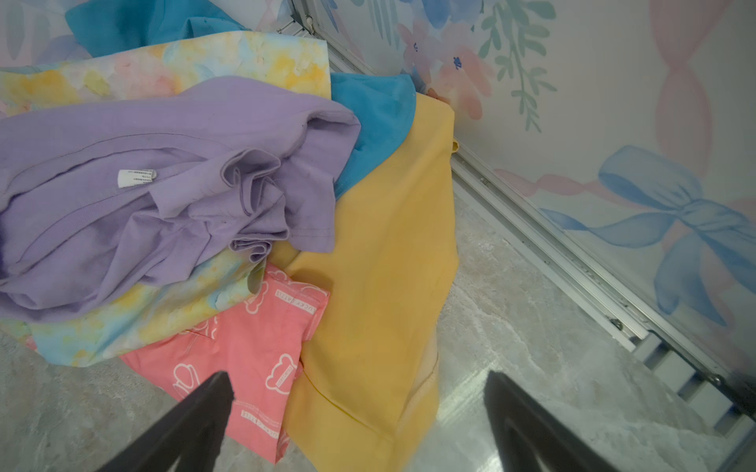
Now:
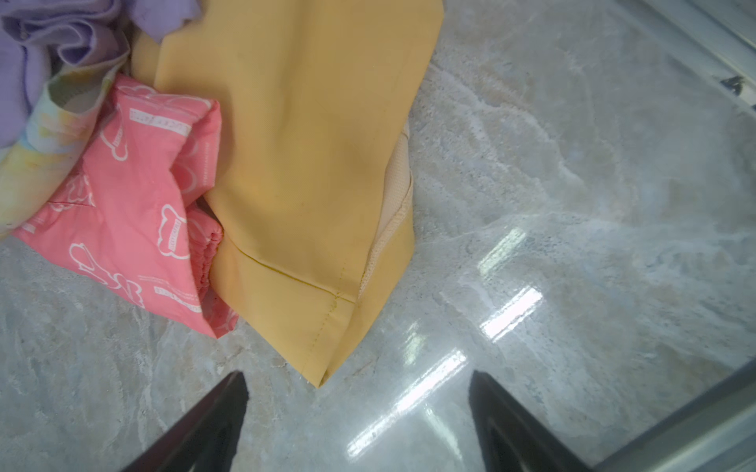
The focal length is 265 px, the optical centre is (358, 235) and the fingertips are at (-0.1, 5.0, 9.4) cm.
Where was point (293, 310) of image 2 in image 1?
[347, 444]
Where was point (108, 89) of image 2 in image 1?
[264, 274]
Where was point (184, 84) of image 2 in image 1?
[303, 274]
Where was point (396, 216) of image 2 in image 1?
[428, 379]
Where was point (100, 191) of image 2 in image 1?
[228, 332]
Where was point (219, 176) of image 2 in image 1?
[314, 334]
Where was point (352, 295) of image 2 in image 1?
[391, 436]
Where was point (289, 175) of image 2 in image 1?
[356, 338]
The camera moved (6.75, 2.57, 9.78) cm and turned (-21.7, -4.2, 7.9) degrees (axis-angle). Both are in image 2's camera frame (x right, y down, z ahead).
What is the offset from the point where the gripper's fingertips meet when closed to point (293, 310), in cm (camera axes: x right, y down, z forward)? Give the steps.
In image 1: (347, 444)
Lens distortion: small
Corrected for the turn = (347, 444) rotated by (21.7, 4.2, -7.9) degrees = (384, 313)
Shift in x = 384 - 293 = 91 px
Pixels from centre = 384 - 358 = 26 px
Depth = (focal length * move right - pixels from centre * move ahead) / shift = (265 * 6.75 - 26 * 9.78) / 91 = (1788.75 - 254.28) / 91 = 1534.47 / 91 = 16.9 cm
Right of the camera ≈ -4.1 cm
Down from the camera ≈ 4.5 cm
From the fingertips = (right, down, depth) - fingertips = (-4.1, 4.5, 16.9) - (-0.1, 5.0, 9.4) = (-4.0, -0.5, 7.5) cm
Between the fingers? no
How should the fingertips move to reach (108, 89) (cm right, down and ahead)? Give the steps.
In image 1: (264, 274)
Lens distortion: small
Corrected for the turn = (264, 274) rotated by (21.7, 4.2, -7.9) degrees = (284, 184)
Shift in x = 284 - 108 = 176 px
Pixels from centre = 284 - 358 = -74 px
Depth = (focal length * move right - pixels from centre * move ahead) / shift = (265 * 6.75 - (-74) * 9.78) / 176 = (1788.75 - (-723.72)) / 176 = 2512.47 / 176 = 14.3 cm
Right of the camera ≈ -13.5 cm
Down from the camera ≈ -7.5 cm
From the fingertips = (right, down, depth) - fingertips = (-13.5, -7.5, 14.3) - (-0.1, 5.0, 9.4) = (-13.4, -12.5, 4.9) cm
Between the fingers? no
